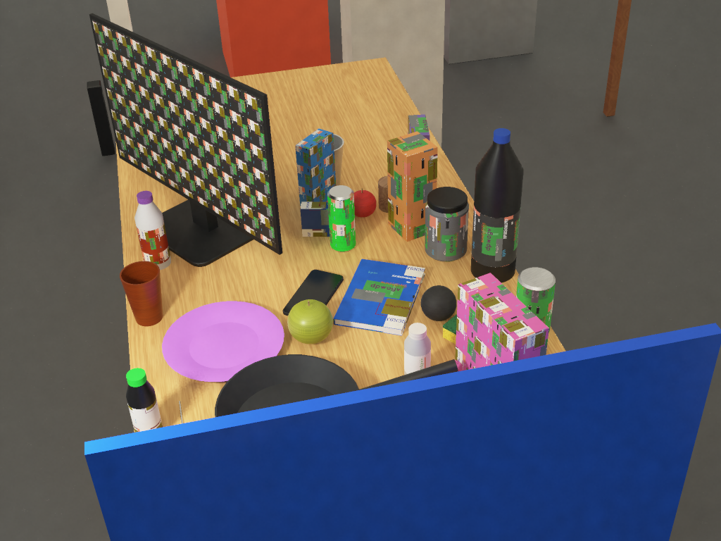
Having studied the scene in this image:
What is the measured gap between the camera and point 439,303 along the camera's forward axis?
5.704 ft

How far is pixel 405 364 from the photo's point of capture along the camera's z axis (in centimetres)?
164.2

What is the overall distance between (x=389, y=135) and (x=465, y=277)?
59.5cm

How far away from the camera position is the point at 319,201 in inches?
80.06

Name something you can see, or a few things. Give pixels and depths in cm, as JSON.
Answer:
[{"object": "jar", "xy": [446, 224], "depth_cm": 186.7}, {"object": "box", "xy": [315, 166], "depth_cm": 197.8}]

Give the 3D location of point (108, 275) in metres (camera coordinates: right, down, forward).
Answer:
(-0.777, 0.016, 2.935)

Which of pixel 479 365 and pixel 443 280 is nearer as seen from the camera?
pixel 479 365

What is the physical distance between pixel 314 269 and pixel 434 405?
2.661 ft

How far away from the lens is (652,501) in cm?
137.5

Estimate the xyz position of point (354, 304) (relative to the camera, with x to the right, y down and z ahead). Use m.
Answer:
(-0.011, 0.065, 1.806)

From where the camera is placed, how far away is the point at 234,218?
189.5cm

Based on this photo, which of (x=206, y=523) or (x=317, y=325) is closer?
(x=206, y=523)

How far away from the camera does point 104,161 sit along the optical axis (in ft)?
11.45

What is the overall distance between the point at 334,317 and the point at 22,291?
1.47 m

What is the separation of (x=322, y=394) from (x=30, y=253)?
1740 millimetres

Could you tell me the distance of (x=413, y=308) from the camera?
1.81 m

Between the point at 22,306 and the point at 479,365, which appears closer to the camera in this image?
the point at 479,365

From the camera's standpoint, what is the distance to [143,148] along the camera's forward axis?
204.2cm
